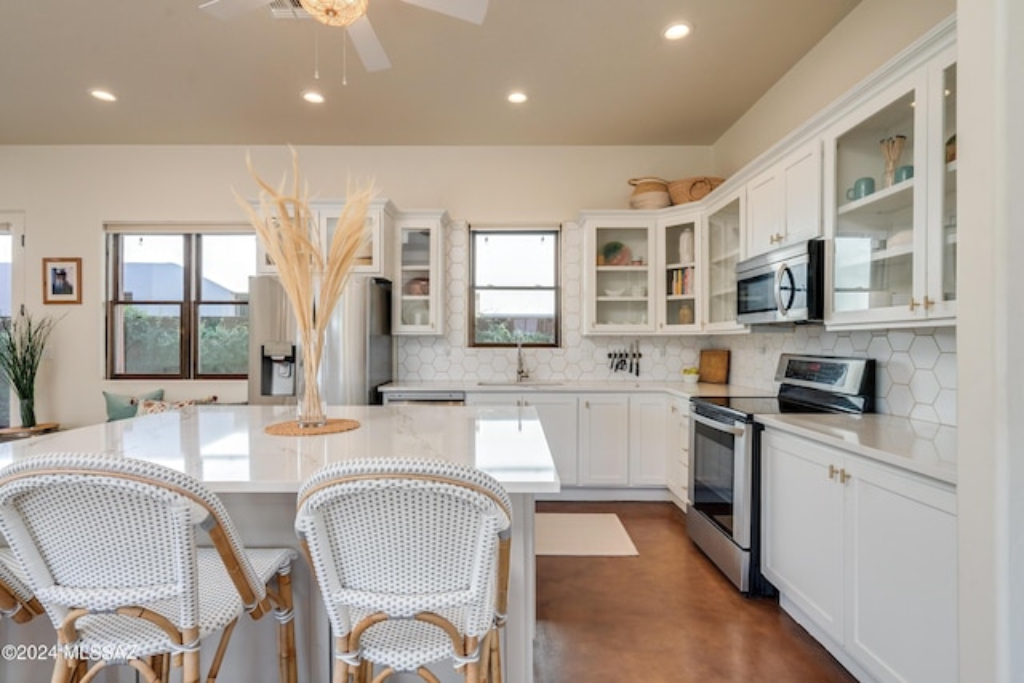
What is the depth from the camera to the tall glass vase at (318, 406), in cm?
164.9
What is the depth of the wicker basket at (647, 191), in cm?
365.8
